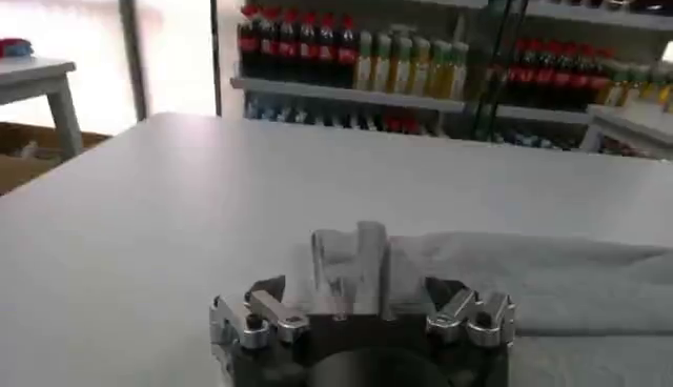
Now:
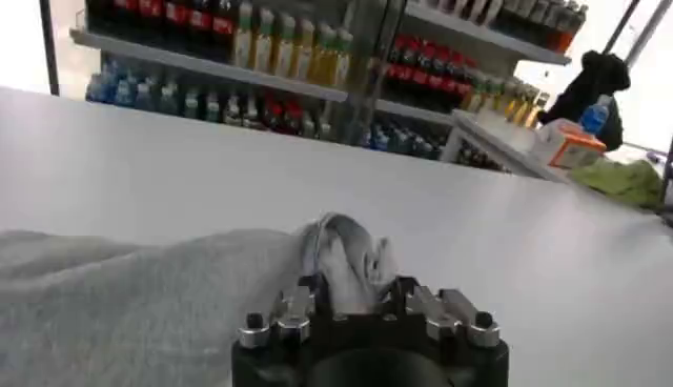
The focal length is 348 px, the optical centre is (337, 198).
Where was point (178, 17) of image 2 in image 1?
[310, 54]
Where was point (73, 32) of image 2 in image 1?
[231, 79]
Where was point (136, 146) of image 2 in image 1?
[320, 150]
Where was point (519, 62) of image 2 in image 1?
[669, 44]
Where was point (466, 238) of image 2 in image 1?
[652, 219]
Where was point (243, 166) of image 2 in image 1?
[407, 162]
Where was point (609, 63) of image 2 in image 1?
out of view
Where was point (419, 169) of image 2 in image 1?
[572, 160]
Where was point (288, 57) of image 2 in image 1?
[405, 75]
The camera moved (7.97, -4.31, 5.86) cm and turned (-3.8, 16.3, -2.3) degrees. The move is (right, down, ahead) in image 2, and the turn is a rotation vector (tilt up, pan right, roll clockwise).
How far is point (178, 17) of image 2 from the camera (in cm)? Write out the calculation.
In image 1: (310, 54)
Lens distortion: small
Without the rotation = (310, 54) rotated by (3.8, -16.3, 2.3) degrees = (210, 12)
Shift in x = 210 − 178 = 32 px
Pixels from centre = 210 − 337 = -127 px
Depth = (focal length × move right − pixels from centre × move ahead) ÷ shift = (348 × 7.97 − (-127) × 5.86) ÷ 32 = (2773.56 − (-744.22)) ÷ 32 = 3517.78 ÷ 32 = 109.9 cm
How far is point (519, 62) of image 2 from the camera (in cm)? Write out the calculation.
In image 1: (669, 44)
Lens distortion: small
Without the rotation = (669, 44) rotated by (3.8, -16.3, 2.3) degrees = (528, 58)
Shift in x = 528 − 519 = 9 px, too small to triangulate
Depth ≈ 181.3 cm
